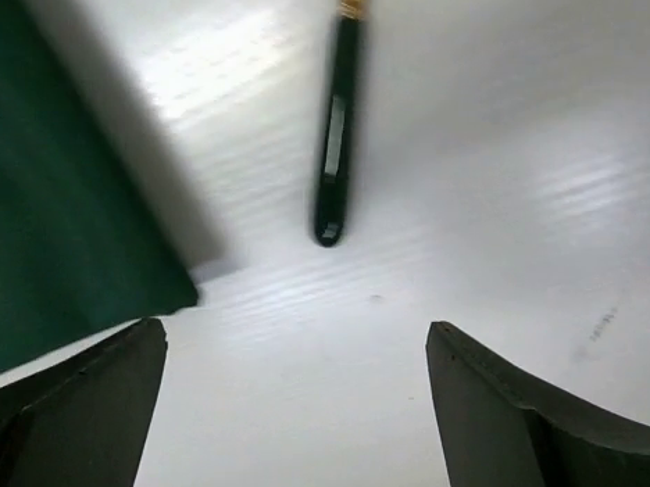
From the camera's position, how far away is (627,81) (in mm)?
174

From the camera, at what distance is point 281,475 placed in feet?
0.910

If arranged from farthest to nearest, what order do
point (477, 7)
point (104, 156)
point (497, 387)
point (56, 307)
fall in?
point (56, 307)
point (104, 156)
point (477, 7)
point (497, 387)

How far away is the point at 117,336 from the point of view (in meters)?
0.125

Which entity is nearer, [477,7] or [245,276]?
[477,7]

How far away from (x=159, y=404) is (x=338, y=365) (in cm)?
9.6

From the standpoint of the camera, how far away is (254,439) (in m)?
0.269

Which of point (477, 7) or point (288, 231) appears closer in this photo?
point (477, 7)

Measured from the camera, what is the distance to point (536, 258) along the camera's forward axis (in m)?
0.205

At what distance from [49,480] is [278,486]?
0.715 feet

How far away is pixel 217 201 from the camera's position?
21.4 cm

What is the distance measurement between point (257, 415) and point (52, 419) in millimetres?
184

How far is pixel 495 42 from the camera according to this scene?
0.175 meters

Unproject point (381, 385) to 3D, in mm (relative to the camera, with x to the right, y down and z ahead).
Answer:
(25, 63, 242)

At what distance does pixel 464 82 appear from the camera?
0.596 feet

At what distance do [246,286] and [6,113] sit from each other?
0.110m

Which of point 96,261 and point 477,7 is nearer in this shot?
point 477,7

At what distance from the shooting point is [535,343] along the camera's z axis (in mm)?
221

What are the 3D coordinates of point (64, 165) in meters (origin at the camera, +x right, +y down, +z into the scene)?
(-0.095, -0.028, 0.196)

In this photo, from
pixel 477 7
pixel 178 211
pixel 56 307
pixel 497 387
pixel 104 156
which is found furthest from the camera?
pixel 56 307

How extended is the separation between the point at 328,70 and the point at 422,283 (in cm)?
8.9

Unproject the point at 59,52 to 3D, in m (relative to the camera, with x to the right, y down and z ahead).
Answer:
(-0.096, -0.069, 0.196)

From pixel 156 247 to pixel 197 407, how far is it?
9.8cm
